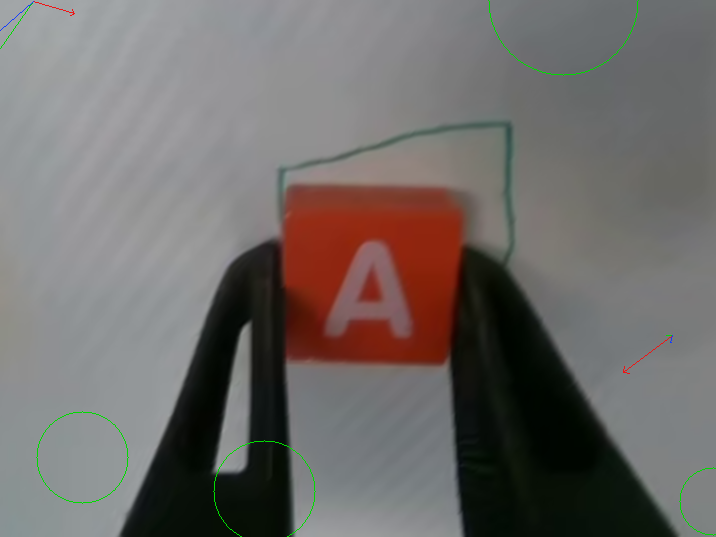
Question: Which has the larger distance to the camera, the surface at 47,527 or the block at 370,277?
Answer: The surface at 47,527 is further away.

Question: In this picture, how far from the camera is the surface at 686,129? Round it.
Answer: I'd estimate 12 cm.

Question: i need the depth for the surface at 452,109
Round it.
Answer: 12 cm, roughly.

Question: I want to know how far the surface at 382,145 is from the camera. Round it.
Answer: Approximately 12 cm.

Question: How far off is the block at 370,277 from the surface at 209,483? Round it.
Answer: Best guess: 5 cm.

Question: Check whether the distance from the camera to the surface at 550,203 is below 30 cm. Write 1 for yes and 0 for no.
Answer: 1

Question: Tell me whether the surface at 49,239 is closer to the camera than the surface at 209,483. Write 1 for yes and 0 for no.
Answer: 0

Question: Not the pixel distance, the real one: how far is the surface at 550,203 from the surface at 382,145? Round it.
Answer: I'd say 3 cm.

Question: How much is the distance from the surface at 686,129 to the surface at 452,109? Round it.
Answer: Just about 4 cm.

